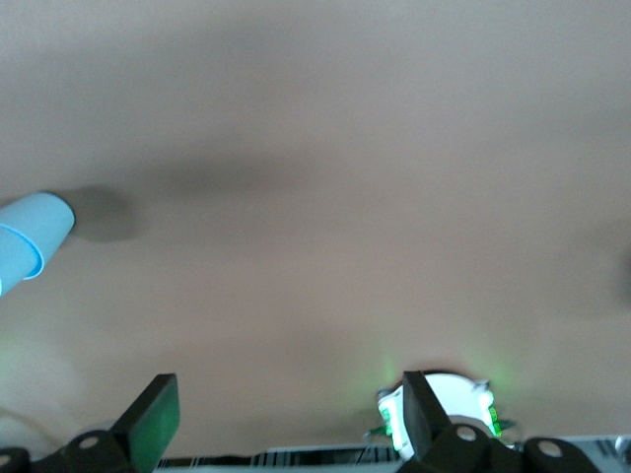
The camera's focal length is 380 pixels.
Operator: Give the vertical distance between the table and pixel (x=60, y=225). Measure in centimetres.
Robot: It's 3.4 cm up.
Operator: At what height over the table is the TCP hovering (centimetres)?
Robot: The drop is 28.8 cm.
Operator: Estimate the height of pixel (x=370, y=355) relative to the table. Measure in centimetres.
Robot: Its height is 0.0 cm.
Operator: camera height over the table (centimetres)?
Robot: The camera is at 38.5 cm.
